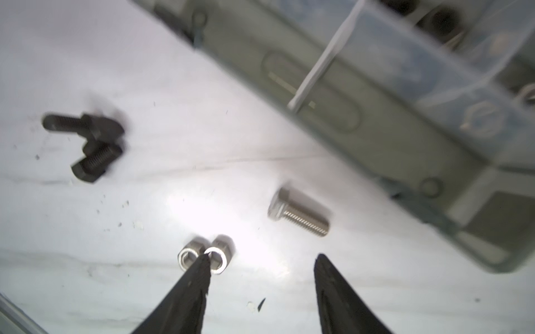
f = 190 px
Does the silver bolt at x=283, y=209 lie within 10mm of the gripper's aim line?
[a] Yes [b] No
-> b
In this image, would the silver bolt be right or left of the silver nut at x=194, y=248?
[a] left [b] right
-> b
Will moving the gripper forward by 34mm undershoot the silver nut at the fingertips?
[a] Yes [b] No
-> a
